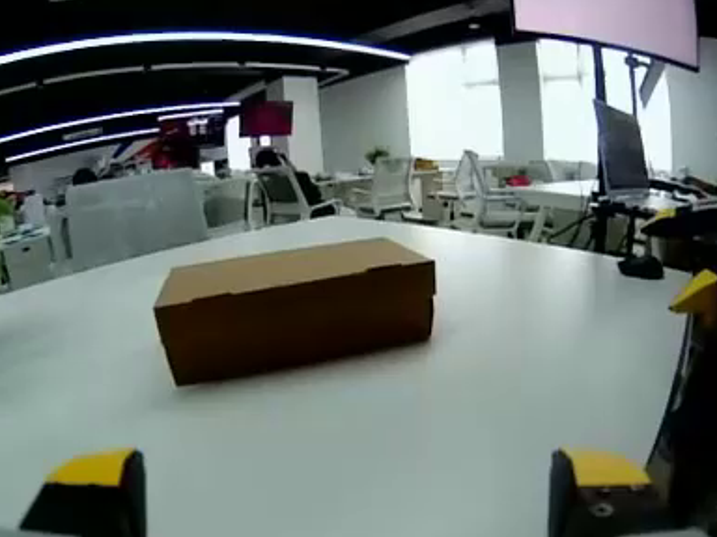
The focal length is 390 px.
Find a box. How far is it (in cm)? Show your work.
Location: (305, 306)
Edges: (159, 329), (434, 287)
Size in pixels = sqrt((434 - 159)**2 + (329 - 287)**2) = 278 px
Real size ~ 30.2 cm
Distance from the camera = focal length * real size / size in pixels = 390 * 30.2 / 278 = 42.4 cm
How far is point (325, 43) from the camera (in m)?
4.514
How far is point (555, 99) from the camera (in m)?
3.962
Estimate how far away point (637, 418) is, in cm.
25.7
